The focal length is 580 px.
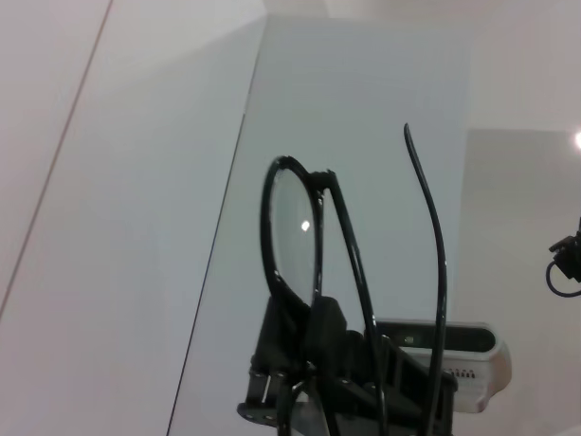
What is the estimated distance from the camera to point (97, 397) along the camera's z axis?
67.8 cm

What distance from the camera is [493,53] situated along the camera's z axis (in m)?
2.07

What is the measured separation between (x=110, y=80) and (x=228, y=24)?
35.1 centimetres

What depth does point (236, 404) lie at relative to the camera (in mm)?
824

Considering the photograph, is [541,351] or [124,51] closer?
[124,51]

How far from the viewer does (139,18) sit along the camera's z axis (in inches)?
27.84

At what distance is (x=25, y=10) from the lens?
1.746ft

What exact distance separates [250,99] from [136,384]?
21.08 inches

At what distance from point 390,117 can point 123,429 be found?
0.63m

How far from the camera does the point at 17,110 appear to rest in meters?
0.53

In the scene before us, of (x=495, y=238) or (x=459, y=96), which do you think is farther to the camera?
(x=495, y=238)

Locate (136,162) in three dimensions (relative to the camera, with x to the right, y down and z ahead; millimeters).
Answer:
(-192, -69, 722)

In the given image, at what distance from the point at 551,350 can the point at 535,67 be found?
984 mm

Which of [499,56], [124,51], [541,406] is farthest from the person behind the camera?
[499,56]

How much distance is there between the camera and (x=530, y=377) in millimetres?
1530

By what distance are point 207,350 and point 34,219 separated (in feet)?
1.24

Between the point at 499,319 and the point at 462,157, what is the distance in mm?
853

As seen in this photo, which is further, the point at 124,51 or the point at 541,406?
the point at 541,406

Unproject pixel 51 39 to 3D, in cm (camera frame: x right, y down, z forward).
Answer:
(-23.4, -17.5, 56.9)

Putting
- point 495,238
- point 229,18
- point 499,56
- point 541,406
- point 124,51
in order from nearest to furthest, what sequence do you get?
point 124,51
point 229,18
point 541,406
point 495,238
point 499,56

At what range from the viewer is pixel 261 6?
108.6 centimetres

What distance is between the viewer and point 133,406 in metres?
0.75

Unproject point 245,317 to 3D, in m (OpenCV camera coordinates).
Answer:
(-0.067, 0.150, 0.873)
